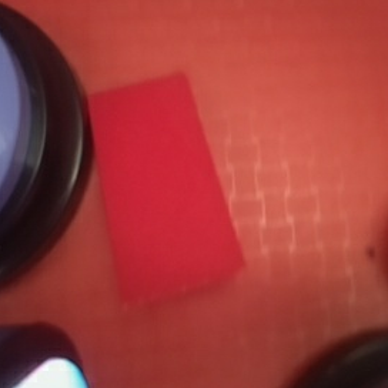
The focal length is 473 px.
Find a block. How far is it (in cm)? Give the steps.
Location: (163, 187)
Edges: (104, 202), (216, 175)
Apparent size = sqrt((216 - 104)^2 + (202 - 175)^2) = 115 px
True size: about 2.9 cm
Distance from the camera = focal length * true size / apparent size = 473 * 2.9 / 115 = 11.9 cm
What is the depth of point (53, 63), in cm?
12.3
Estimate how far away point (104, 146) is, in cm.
12.4
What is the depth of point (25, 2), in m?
0.137
